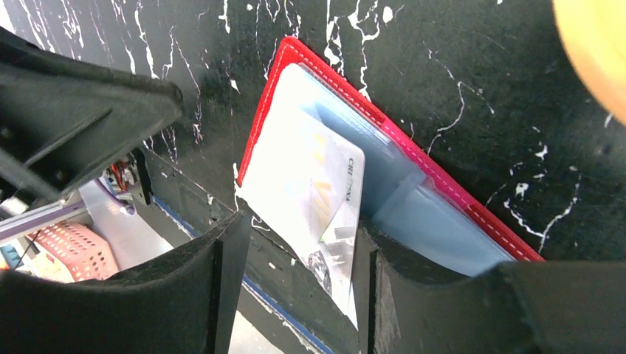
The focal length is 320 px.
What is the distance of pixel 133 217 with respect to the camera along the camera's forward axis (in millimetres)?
430

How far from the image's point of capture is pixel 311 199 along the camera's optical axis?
0.458 ft

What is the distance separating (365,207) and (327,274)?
0.118 feet

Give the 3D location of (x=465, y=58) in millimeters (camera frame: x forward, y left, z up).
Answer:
(99, -47, 38)

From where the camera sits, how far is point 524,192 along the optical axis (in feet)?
0.335

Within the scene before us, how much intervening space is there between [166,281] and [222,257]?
3.1 centimetres

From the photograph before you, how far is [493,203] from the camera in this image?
0.110 m

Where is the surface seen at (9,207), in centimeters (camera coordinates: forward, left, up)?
(16.0, 15.3, -1.4)

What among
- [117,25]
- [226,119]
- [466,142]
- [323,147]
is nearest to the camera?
[466,142]

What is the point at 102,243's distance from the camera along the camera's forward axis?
0.638 m

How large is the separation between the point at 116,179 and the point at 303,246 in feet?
1.057

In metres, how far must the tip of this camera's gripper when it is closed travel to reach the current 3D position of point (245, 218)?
0.027

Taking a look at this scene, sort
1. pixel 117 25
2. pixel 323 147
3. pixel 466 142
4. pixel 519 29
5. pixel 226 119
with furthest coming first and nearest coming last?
pixel 117 25 → pixel 226 119 → pixel 323 147 → pixel 466 142 → pixel 519 29

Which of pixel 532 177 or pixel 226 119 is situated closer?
pixel 532 177

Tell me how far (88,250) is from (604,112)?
0.761 metres

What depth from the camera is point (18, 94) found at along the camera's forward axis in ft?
0.500

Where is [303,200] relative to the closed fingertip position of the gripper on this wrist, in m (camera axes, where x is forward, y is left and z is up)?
(-0.006, -0.003, 0.009)

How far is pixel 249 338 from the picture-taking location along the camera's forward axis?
1.034 feet

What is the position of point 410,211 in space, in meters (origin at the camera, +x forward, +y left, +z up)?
(0.121, -0.037, -0.012)

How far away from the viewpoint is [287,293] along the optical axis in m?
0.236

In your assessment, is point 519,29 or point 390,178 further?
point 390,178

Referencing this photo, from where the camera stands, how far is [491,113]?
0.100m

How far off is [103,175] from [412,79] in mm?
410

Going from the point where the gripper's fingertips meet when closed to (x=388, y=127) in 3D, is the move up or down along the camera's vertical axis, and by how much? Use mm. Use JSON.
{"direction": "up", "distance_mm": 38}

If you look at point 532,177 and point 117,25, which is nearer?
point 532,177

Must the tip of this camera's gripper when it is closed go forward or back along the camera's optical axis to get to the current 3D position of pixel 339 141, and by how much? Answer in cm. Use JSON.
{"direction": "back", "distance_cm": 2.6}

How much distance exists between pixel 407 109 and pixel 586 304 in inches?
3.74
